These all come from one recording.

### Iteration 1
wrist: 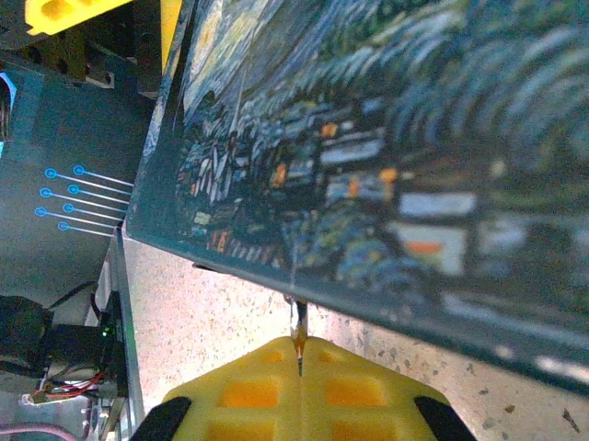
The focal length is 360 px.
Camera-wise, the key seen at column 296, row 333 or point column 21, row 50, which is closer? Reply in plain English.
Of the key seen at column 296, row 333 and point column 21, row 50, the lower depth value goes to the key seen at column 296, row 333.
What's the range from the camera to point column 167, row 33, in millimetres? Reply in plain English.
From the lens, point column 167, row 33 is about 210 millimeters away.

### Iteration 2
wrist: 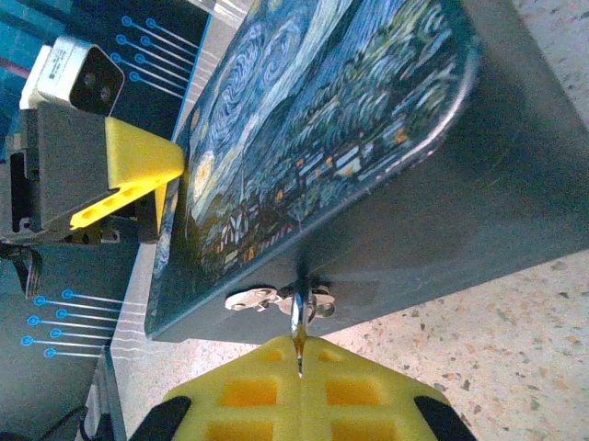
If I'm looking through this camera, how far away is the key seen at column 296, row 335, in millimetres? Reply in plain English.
From the look of it, the key seen at column 296, row 335 is 88 millimeters from the camera.
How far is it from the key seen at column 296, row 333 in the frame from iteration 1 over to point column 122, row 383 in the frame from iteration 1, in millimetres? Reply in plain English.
In the real scene, the key seen at column 296, row 333 in the frame from iteration 1 and point column 122, row 383 in the frame from iteration 1 are separated by 363 millimeters, point to point.
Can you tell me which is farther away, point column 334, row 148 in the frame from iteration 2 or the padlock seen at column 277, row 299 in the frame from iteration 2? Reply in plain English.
Out of point column 334, row 148 in the frame from iteration 2 and the padlock seen at column 277, row 299 in the frame from iteration 2, the one further from the camera is the padlock seen at column 277, row 299 in the frame from iteration 2.
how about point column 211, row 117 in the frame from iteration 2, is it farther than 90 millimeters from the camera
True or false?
true
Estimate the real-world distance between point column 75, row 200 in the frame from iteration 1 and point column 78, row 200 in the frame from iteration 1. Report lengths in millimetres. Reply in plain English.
In the real scene, point column 75, row 200 in the frame from iteration 1 and point column 78, row 200 in the frame from iteration 1 are separated by 6 millimeters, point to point.
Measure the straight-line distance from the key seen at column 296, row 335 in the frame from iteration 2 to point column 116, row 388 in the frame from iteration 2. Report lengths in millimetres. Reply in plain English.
The real-world distance between the key seen at column 296, row 335 in the frame from iteration 2 and point column 116, row 388 in the frame from iteration 2 is approximately 546 millimeters.
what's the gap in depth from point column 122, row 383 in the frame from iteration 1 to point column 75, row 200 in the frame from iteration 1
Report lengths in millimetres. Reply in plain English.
Relative to the camera, point column 75, row 200 in the frame from iteration 1 is deeper than point column 122, row 383 in the frame from iteration 1 by 281 millimeters.
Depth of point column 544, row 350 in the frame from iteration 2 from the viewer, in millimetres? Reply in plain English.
Point column 544, row 350 in the frame from iteration 2 is at a depth of 99 millimeters.
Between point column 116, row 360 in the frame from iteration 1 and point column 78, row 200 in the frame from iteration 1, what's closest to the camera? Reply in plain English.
From the camera's viewpoint, the closer of point column 116, row 360 in the frame from iteration 1 and point column 78, row 200 in the frame from iteration 1 is point column 116, row 360 in the frame from iteration 1.
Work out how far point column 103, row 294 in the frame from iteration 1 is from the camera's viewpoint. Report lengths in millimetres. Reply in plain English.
The camera depth at point column 103, row 294 in the frame from iteration 1 is 614 millimeters.
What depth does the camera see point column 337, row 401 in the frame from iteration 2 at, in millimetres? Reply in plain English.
From the lens, point column 337, row 401 in the frame from iteration 2 is about 73 millimeters away.
